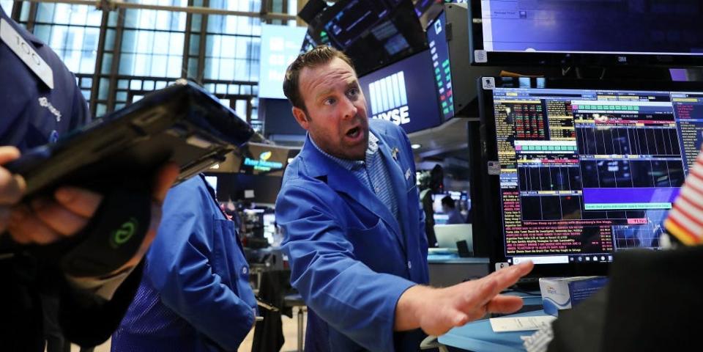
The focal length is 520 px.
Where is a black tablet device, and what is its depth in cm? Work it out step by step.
Pixel: (138, 141)
Opposite edges: (10, 170), (239, 117)
Apparent span = √((239 − 10)² + (170 − 117)²) = 235 px
Real span ≈ 31.2 cm
Distance from the camera = focal length × real span ÷ apparent span = 520 × 31.2 ÷ 235 = 69.0 cm
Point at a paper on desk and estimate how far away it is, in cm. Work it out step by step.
Pixel: (520, 323)
Opposite edges: (491, 325), (556, 318)
Apparent span = √((556 − 491)² + (325 − 318)²) = 65 px
Real span ≈ 13.6 cm
Distance from the camera = focal length × real span ÷ apparent span = 520 × 13.6 ÷ 65 = 108.8 cm
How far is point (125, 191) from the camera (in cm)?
72.9
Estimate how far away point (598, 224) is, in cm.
116.9
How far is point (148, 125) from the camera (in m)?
0.674
